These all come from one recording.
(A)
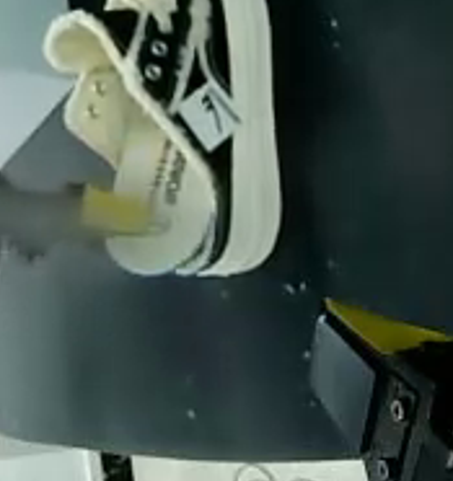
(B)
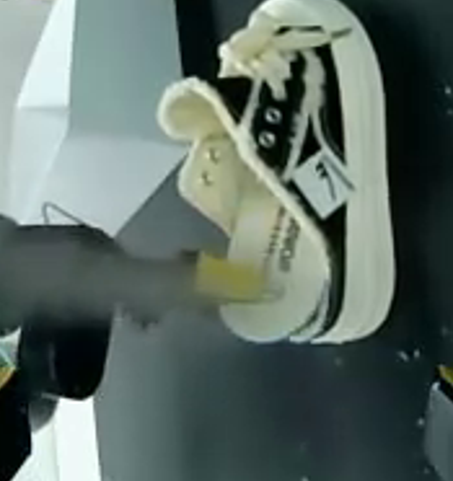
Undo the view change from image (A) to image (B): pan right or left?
Right.
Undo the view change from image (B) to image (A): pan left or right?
Left.
